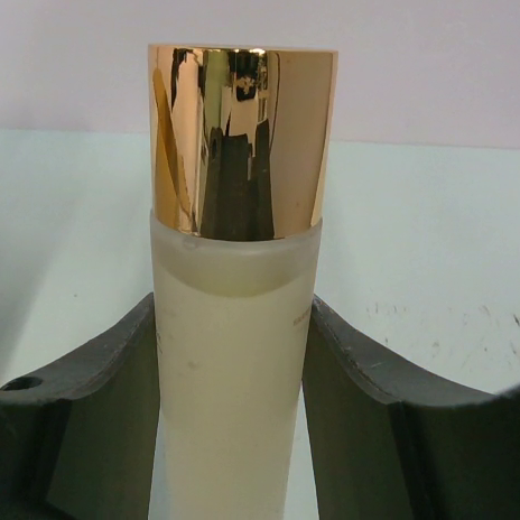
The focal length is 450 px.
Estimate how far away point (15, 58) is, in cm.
44.7
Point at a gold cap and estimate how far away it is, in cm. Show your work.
Position in the image: (242, 113)
Opposite edges: (236, 240), (243, 49)
Size in the image = sqrt((243 - 236)^2 + (240 - 49)^2) = 191 px
True size ≈ 3.9 cm
Distance = focal length * true size / size in the image = 450 * 3.9 / 191 = 9.2 cm
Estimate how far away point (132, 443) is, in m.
0.099
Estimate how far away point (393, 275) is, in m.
0.366
